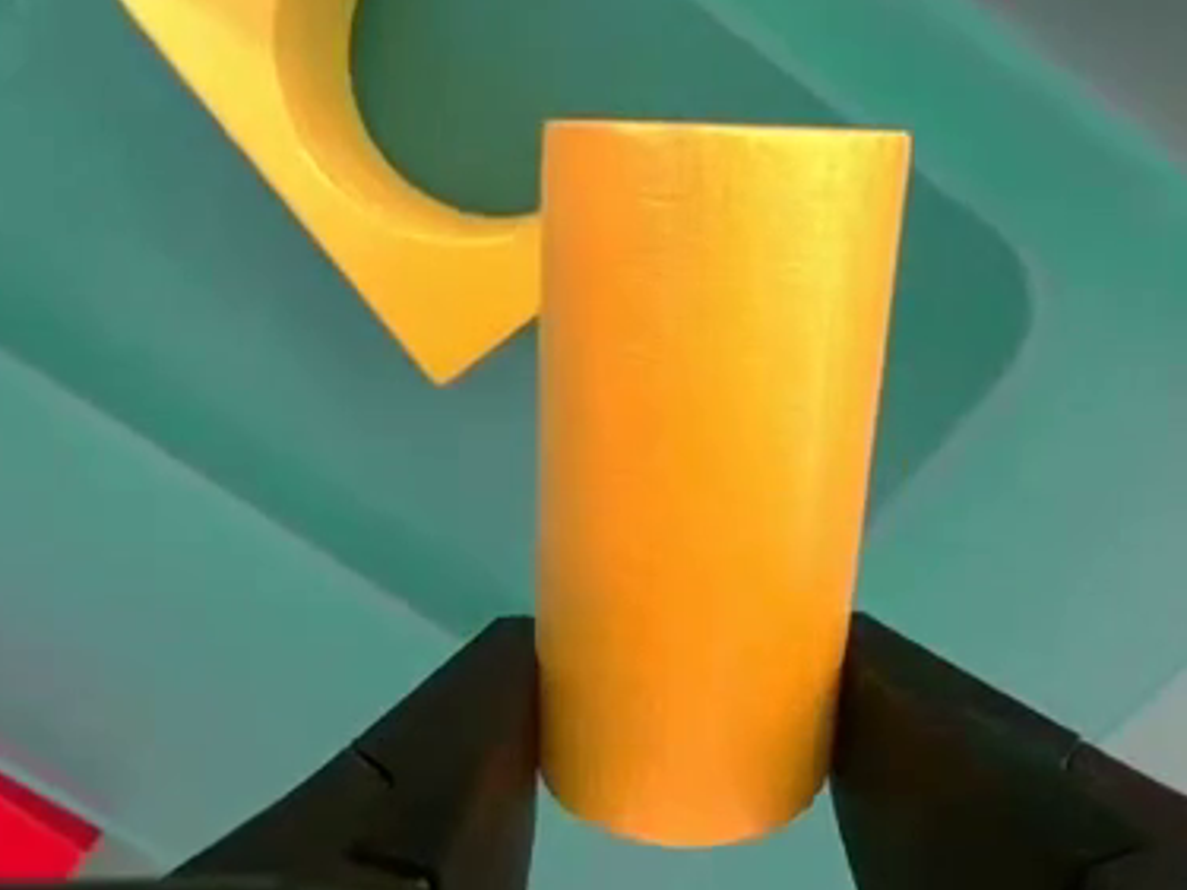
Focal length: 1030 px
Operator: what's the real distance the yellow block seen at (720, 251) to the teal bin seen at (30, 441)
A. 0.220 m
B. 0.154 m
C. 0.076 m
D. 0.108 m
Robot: B
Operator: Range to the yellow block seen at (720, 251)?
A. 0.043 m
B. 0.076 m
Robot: B
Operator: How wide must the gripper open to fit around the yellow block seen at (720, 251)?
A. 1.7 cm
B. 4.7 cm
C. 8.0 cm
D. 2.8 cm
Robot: D
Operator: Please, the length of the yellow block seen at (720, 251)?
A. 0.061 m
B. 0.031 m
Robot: A
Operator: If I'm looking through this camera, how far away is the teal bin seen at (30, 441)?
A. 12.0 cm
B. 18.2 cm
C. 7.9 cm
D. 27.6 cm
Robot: B
